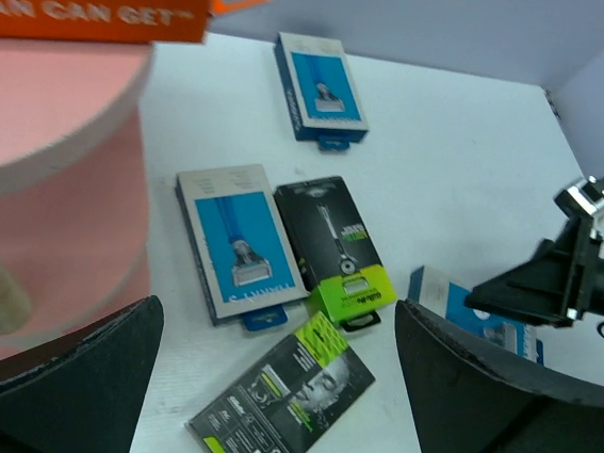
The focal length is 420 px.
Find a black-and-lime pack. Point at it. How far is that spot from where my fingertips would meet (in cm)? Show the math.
Where the fingertips would meet: at (279, 305), depth ≈ 14.9 cm
Black-and-lime pack: at (344, 274), depth ≈ 50.4 cm
Forward = object depth − fingertip depth = 50.4 − 14.9 = 35.5 cm
Right of the fingertips ≈ 6.6 cm
Down from the fingertips ≈ 0.3 cm
Straight-line distance = √(forward² + right² + down²) = √(35.5² + 6.6² + 0.3²) = 36.1 cm
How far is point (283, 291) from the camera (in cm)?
49.1
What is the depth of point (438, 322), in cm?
11.6
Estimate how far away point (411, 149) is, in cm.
70.5
